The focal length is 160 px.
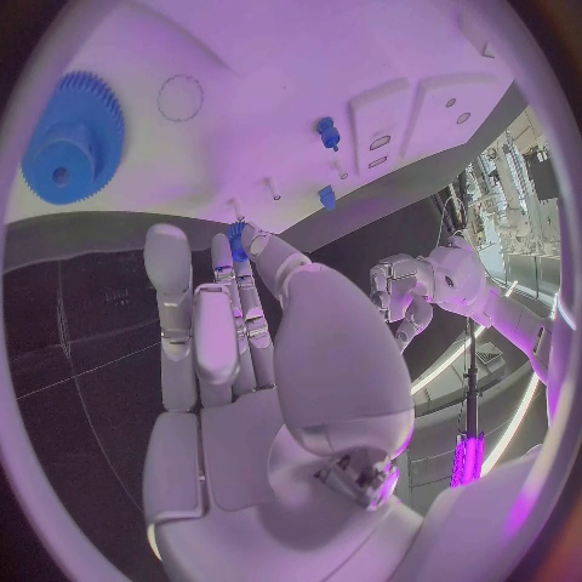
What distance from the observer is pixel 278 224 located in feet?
0.915

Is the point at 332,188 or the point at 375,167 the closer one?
the point at 375,167

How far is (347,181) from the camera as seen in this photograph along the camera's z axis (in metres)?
0.204

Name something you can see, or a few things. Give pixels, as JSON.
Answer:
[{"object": "blue gear", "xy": [73, 136]}, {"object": "board", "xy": [243, 73]}]

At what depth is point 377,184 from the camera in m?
0.245

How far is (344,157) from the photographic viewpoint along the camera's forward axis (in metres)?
0.149

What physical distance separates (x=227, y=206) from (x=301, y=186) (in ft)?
0.293

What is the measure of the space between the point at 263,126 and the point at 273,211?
13.4 centimetres

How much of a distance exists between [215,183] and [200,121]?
56 mm

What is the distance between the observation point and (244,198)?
0.529 ft

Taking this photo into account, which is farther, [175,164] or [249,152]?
[249,152]

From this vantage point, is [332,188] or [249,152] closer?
[249,152]

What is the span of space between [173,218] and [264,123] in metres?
0.113

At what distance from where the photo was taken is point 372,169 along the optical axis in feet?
0.565

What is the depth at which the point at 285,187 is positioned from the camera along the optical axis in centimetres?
17.2

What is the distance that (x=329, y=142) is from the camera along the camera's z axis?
101 mm

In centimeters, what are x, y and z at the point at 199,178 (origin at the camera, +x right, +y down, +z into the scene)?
(-6.7, -7.0, 10.6)

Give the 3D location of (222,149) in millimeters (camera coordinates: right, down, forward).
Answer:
(-44, -78, 92)
